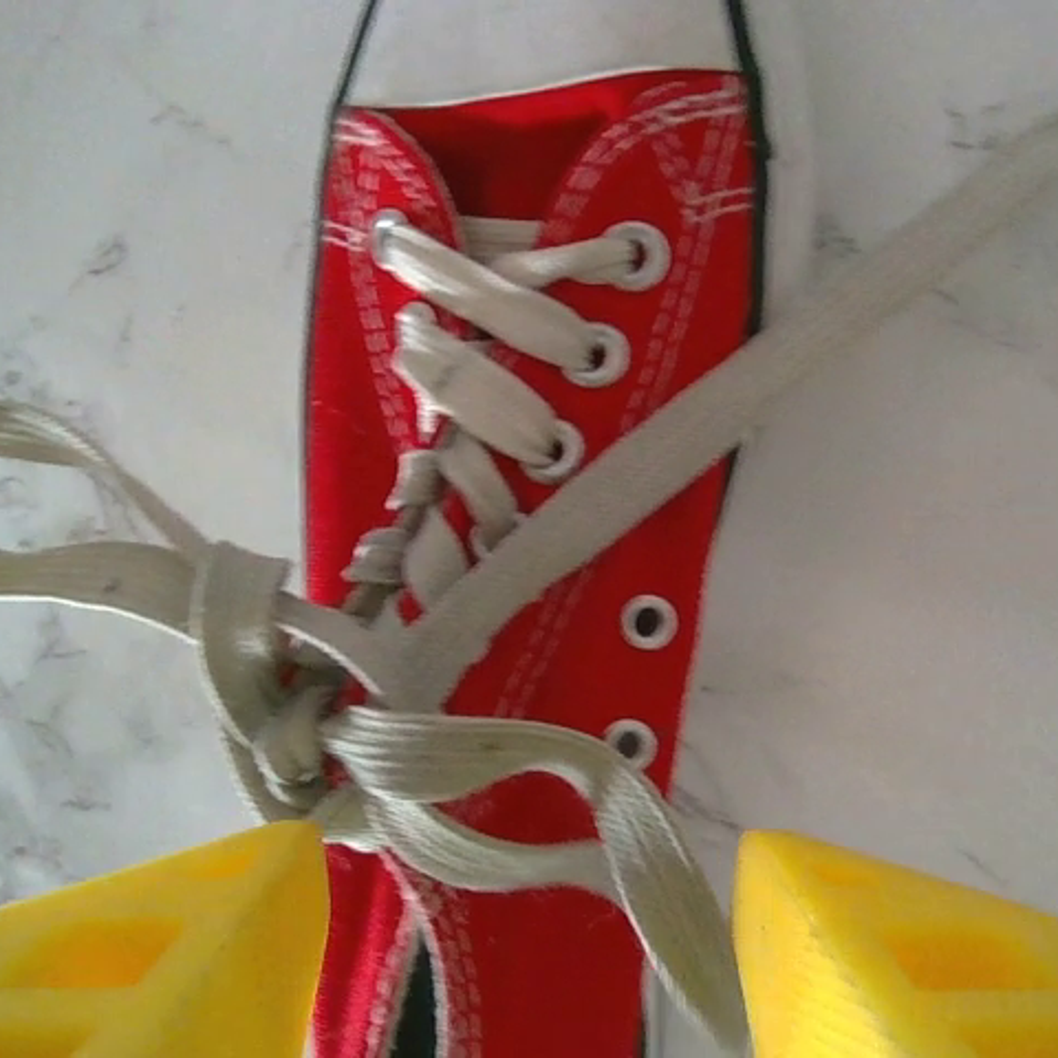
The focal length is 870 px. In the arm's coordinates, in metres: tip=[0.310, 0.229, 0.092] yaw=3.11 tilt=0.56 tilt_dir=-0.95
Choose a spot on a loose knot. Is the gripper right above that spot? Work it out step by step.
Loose knot: at (274, 706)
Spot straight below the gripper: (631, 774)
Gap right in the picture ≈ -0.039 m
Gap up in the picture ≈ 0.013 m
Picture right, in the arm's axes = (cos(yaw), sin(yaw)) = (cos(3.11), sin(3.11)) = (-1.000, 0.032)
Picture up, in the arm's axes = (-sin(yaw), cos(yaw)) = (-0.032, -1.000)
Move = gap right × picture right + gap up × picture up = -0.039 × (-1.000, 0.032) + 0.013 × (-0.032, -1.000) = (0.039, -0.014) m
Target = tip + move = (0.310, 0.229) + (0.039, -0.014) = (0.349, 0.215) m
Distance to move = √(0.039² + (-0.014)²) = 0.041 m
Lined up (within 0.02 m)? 0.041 ≥ 0.02, so no
